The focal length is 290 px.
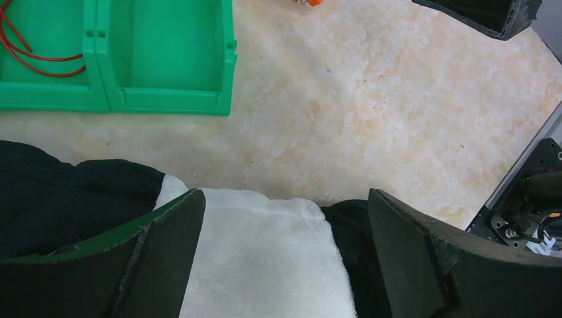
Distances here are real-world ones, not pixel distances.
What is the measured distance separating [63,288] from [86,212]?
0.15m

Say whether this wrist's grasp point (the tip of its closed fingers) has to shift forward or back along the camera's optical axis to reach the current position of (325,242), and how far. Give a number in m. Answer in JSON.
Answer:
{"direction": "forward", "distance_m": 0.082}

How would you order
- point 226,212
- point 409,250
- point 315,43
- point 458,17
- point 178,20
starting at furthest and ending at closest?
point 315,43 > point 178,20 > point 226,212 > point 458,17 > point 409,250

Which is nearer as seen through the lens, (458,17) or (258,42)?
(458,17)

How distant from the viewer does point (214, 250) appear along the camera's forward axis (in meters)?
0.19

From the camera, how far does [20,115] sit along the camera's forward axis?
296 millimetres

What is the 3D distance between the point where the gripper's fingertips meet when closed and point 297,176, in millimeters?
212

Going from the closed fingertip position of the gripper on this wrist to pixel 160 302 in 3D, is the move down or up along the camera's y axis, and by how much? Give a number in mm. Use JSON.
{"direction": "down", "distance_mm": 30}

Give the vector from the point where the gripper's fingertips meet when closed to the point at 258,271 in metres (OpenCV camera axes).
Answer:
(-0.018, 0.055, 0.040)

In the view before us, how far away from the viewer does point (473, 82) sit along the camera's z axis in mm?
456

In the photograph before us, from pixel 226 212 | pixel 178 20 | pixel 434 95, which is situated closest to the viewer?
pixel 226 212

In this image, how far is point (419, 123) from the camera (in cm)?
41.8

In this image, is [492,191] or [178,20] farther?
[492,191]

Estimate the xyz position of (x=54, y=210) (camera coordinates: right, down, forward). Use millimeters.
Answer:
(-143, 32, 174)

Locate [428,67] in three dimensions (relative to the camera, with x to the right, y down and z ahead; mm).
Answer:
(220, -141, 438)

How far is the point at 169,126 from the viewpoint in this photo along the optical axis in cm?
33.1

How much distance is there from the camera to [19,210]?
16.7 cm

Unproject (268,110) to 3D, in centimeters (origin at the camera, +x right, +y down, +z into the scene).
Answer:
(-2.1, -6.2, 36.4)

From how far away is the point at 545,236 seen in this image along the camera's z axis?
442 millimetres

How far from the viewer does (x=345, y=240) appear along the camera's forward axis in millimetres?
242

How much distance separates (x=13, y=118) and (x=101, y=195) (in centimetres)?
19.0

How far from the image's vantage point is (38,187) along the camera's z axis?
7.48 inches

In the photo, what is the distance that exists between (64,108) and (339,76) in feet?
1.06

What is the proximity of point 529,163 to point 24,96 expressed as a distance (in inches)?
26.22

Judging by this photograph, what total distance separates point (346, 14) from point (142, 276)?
0.43 m

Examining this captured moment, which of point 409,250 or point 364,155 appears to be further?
point 364,155

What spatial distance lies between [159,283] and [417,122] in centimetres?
41.0
